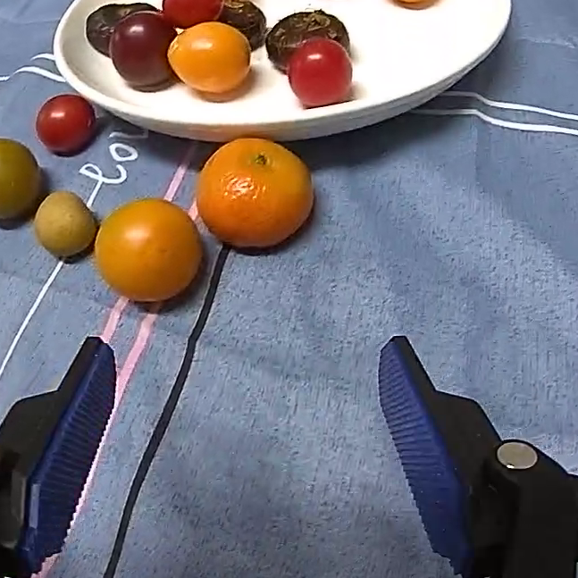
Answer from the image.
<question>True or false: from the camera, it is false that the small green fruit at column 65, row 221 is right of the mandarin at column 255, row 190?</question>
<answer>true</answer>
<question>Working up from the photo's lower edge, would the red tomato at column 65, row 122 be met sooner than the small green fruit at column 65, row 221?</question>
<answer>no</answer>
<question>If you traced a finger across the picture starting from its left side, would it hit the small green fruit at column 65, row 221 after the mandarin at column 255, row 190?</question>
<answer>no</answer>
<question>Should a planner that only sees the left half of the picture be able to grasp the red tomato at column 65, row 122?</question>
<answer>yes</answer>
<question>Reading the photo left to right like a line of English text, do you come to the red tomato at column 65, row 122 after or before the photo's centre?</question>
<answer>before</answer>
